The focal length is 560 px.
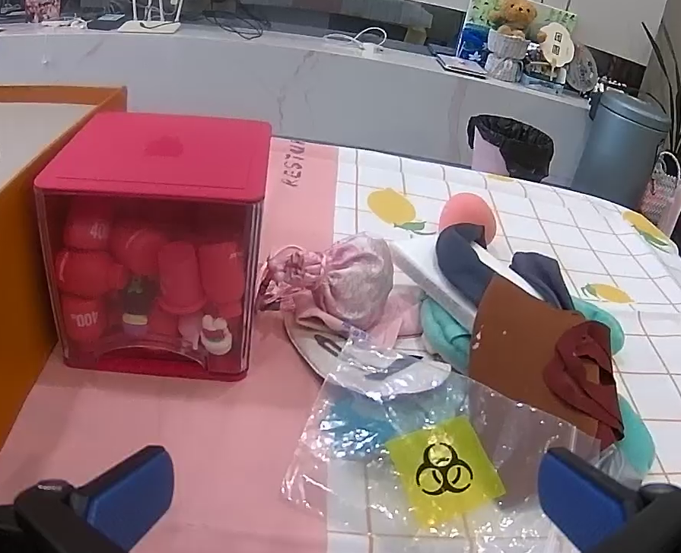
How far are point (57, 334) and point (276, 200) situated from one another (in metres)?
0.26

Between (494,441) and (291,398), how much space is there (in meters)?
0.12

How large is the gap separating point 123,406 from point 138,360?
0.03 metres

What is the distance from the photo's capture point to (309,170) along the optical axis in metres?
0.58

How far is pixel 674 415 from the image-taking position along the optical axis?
1.168 feet

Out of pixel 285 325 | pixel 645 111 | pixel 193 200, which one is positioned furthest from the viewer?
pixel 645 111

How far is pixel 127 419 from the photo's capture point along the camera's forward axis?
290mm

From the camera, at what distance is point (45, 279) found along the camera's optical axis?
0.30 m

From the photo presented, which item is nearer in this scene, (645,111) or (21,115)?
(21,115)

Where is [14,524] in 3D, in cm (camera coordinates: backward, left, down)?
(-7.7, 5.4, 4.0)

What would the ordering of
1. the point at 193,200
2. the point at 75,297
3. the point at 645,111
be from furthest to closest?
1. the point at 645,111
2. the point at 75,297
3. the point at 193,200

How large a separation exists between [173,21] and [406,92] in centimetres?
81.7

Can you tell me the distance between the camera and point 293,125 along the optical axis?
1.79 metres

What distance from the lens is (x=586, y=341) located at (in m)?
0.32

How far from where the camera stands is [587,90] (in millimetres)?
1859

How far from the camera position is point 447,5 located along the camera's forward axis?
5.943ft

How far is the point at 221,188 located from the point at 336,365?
0.13m

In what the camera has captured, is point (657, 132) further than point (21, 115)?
Yes

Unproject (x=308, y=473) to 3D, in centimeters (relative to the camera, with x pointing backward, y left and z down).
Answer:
(-28.1, 1.7, 10.0)

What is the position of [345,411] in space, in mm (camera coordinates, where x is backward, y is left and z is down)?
(-288, -2, 69)

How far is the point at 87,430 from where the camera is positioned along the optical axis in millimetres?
276

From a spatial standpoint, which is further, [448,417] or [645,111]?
[645,111]

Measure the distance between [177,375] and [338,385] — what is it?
95 mm
